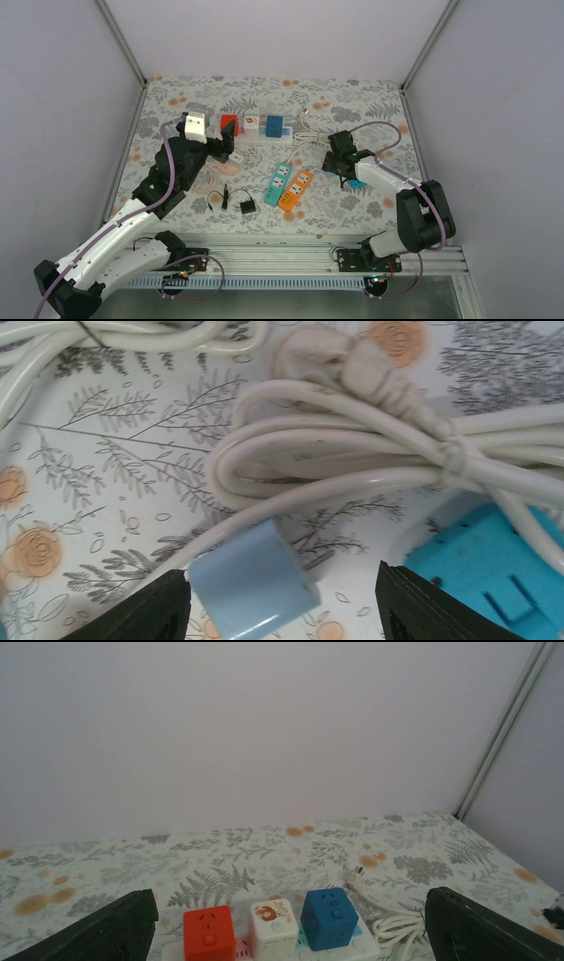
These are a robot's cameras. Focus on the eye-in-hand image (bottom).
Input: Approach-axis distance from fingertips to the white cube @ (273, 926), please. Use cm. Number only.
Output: 19.0
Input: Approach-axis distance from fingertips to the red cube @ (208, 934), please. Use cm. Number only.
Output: 17.0
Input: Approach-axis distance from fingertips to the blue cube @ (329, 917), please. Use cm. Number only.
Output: 20.9
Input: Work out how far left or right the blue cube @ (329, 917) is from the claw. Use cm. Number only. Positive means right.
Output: +5.6
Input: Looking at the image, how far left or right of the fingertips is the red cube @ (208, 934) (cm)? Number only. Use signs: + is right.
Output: -9.3
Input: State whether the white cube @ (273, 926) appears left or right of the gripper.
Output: left
